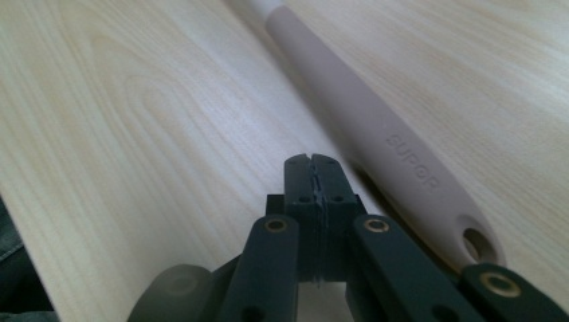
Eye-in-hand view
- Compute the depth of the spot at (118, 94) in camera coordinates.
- The camera is 0.139m from the spot at (118, 94).
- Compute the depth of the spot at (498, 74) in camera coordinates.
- The camera is 0.129m from the spot at (498, 74).
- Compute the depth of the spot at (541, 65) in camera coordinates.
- The camera is 0.129m from the spot at (541, 65).
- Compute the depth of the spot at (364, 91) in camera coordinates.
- The camera is 0.113m from the spot at (364, 91).
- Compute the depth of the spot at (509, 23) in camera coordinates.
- The camera is 0.138m from the spot at (509, 23).
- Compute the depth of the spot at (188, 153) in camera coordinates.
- The camera is 0.125m from the spot at (188, 153).
